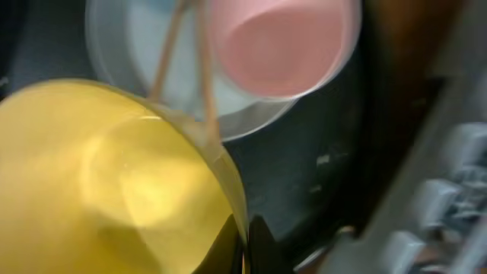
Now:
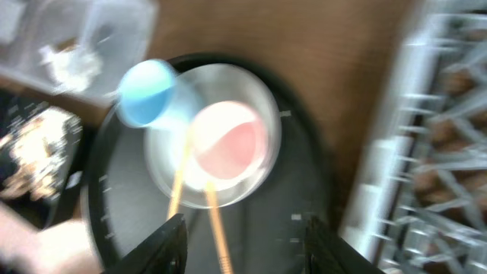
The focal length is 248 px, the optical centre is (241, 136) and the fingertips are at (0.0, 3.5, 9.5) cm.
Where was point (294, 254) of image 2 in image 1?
[313, 205]
